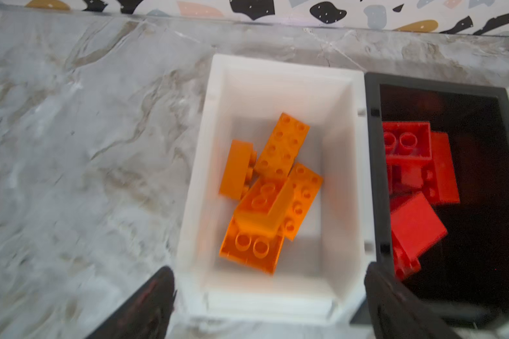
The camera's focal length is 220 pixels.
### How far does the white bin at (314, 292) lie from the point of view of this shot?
about 16.2 centimeters

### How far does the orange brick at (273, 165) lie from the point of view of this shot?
about 20.5 centimeters

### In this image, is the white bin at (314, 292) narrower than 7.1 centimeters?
no

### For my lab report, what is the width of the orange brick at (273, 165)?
about 3.0 centimeters

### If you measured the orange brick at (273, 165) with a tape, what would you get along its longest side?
about 6.2 centimeters

